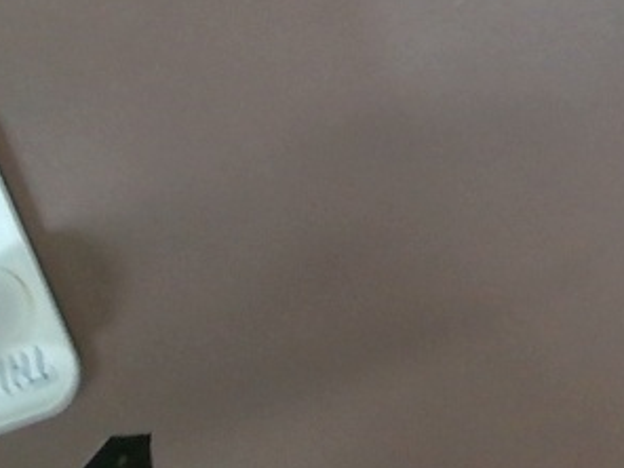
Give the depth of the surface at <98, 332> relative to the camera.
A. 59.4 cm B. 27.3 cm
A.

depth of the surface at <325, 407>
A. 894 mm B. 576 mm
B.

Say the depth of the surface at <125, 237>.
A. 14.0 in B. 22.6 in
B.

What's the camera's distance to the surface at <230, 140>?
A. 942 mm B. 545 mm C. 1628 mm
B.

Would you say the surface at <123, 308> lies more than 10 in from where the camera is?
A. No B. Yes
B.

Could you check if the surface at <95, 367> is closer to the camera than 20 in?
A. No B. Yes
A.

